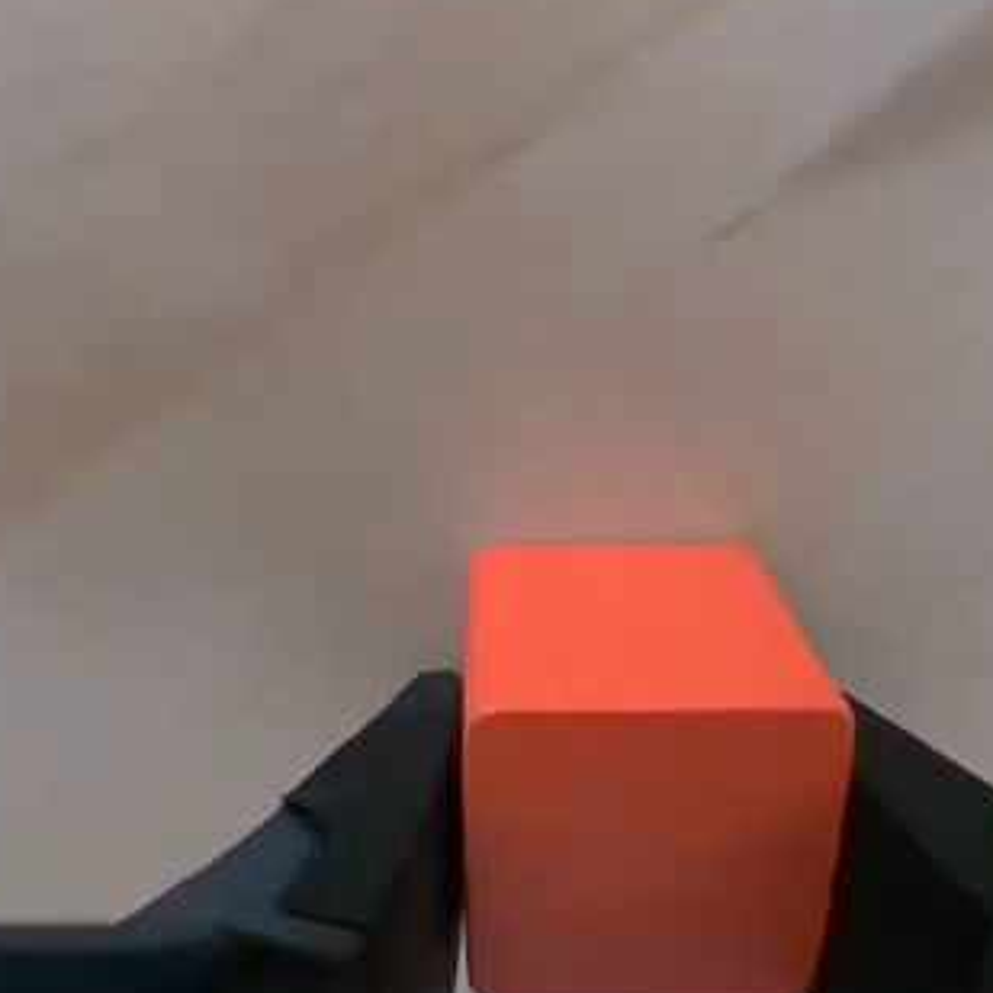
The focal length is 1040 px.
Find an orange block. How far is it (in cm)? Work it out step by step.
Pixel: (660, 734)
Opposite edges: (464, 772), (849, 772)
Span in pixels = 849 - 464 = 385 px
Physical span ~ 3.0 cm
Depth = focal length * physical span / span in pixels = 1040 * 3.0 / 385 = 8.1 cm
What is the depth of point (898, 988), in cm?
7.3
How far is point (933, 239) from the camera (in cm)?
9.5
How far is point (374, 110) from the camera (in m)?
0.087
